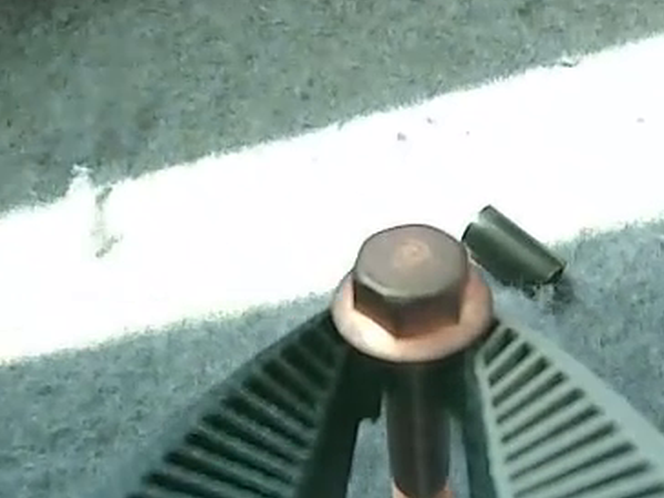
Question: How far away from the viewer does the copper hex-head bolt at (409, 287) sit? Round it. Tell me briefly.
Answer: In this image, the depth of the copper hex-head bolt at (409, 287) is roughly 11 cm.

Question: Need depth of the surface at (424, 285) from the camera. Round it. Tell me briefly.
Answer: The distance from the camera to the surface at (424, 285) is 11 cm.

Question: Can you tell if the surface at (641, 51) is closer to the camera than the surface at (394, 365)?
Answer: no

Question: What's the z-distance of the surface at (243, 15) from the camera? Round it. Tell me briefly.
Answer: The z-distance from the camera to the surface at (243, 15) is 35 cm.

